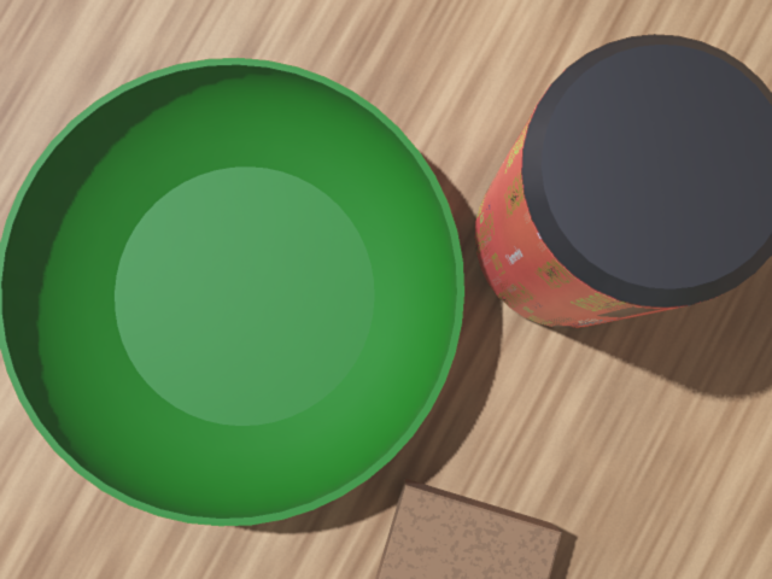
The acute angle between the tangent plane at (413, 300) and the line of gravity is 52°.
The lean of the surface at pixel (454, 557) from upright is 90°.
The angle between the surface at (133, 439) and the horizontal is 42°.
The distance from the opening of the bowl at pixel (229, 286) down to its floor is 3.2 cm.
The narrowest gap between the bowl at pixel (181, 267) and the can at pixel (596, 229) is 0.9 cm.
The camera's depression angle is 85°.
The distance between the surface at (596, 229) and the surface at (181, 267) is 16.9 cm.
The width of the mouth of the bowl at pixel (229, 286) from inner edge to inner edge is 14.7 cm.
